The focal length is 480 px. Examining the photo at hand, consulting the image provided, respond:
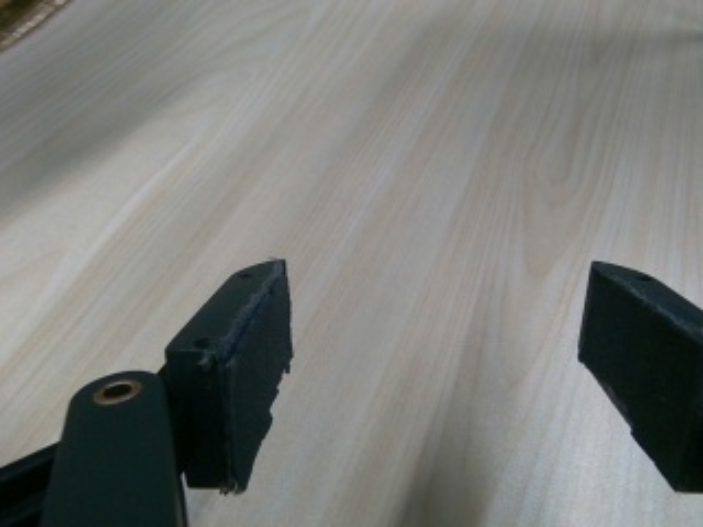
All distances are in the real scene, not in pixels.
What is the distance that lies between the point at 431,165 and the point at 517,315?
0.078m

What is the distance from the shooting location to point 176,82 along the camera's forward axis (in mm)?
249

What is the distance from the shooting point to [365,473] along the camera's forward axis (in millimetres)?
135

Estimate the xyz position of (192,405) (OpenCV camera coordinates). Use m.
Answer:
(-0.023, 0.020, 0.071)

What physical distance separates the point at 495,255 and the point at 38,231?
17.6 centimetres

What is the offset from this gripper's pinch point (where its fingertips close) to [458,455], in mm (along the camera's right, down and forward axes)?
(11, 48, 24)

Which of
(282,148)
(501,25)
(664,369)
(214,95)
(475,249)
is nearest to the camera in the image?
(664,369)

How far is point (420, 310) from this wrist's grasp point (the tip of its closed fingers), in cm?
5.3

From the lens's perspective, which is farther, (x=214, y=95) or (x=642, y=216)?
(x=214, y=95)

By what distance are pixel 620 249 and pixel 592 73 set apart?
0.387ft

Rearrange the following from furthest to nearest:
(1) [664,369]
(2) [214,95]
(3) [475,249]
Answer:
(2) [214,95] → (3) [475,249] → (1) [664,369]

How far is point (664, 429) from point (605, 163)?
0.522 feet

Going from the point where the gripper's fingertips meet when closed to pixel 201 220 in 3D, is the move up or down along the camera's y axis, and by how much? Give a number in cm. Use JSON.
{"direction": "up", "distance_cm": 2.4}

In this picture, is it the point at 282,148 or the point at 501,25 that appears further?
the point at 501,25

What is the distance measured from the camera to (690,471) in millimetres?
68

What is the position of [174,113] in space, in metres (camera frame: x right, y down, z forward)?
(-0.083, -0.071, 0.234)

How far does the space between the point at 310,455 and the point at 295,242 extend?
0.258ft

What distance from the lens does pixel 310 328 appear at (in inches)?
6.42

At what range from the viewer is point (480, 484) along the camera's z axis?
0.131 m

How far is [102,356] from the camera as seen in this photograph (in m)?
0.162

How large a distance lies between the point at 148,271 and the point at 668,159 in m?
0.223

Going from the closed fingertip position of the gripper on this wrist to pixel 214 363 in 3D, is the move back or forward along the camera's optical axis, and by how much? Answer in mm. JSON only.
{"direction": "back", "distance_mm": 43}

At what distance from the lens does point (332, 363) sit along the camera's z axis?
6.11 inches

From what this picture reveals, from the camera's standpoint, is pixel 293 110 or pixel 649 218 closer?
pixel 649 218

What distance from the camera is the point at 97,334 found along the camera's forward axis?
0.547 feet

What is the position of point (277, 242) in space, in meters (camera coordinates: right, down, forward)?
(-0.027, -0.008, 0.185)

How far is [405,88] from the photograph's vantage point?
0.238 metres
